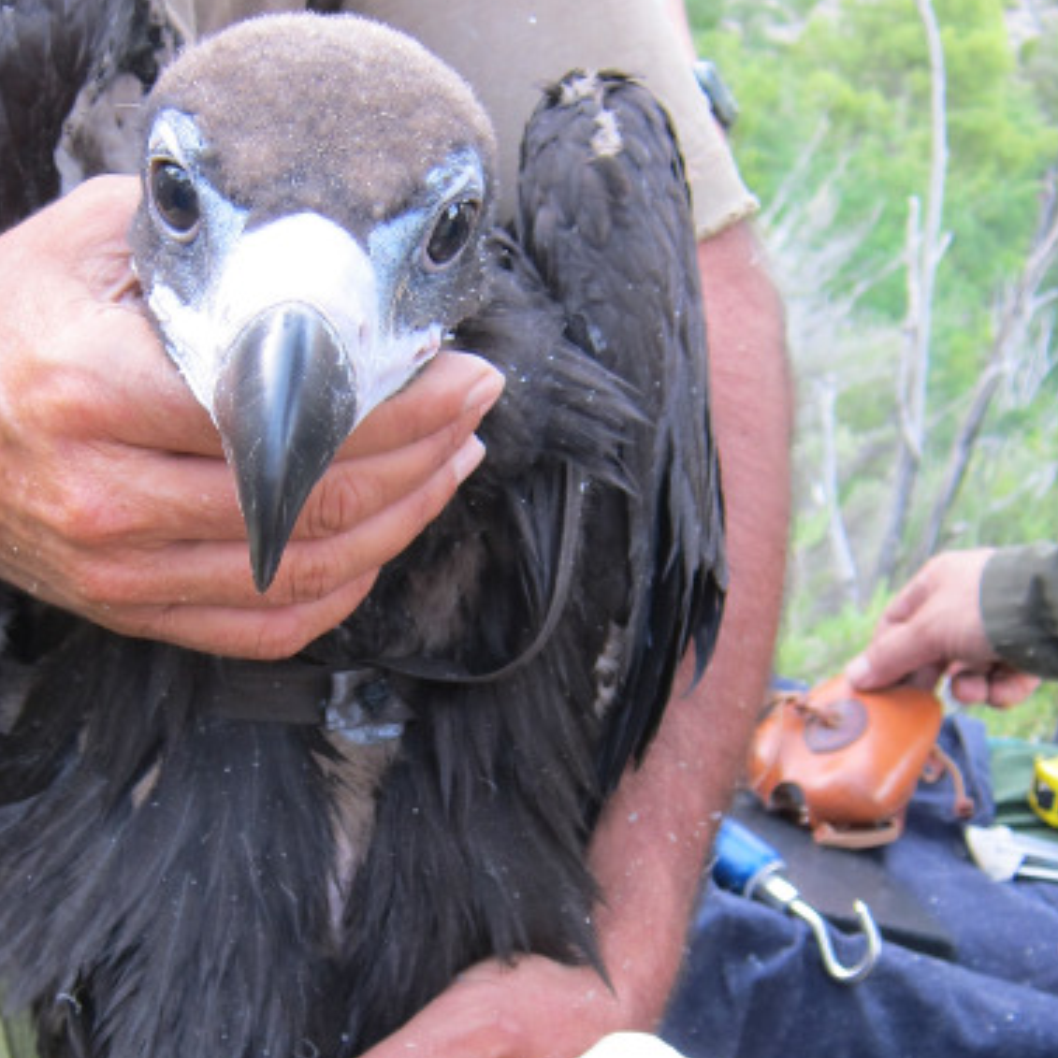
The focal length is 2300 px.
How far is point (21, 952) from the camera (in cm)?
75.1
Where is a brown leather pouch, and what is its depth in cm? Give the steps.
Pixel: (848, 759)
Edge pixels: (750, 764), (947, 756)
Apparent span = √((947 − 750)² + (764 − 756)²) = 197 px
Real span ≈ 9.7 cm
Depth = focal length × real span / apparent span = 2300 × 9.7 / 197 = 113.2 cm
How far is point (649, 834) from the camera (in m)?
0.850
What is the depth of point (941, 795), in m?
1.166
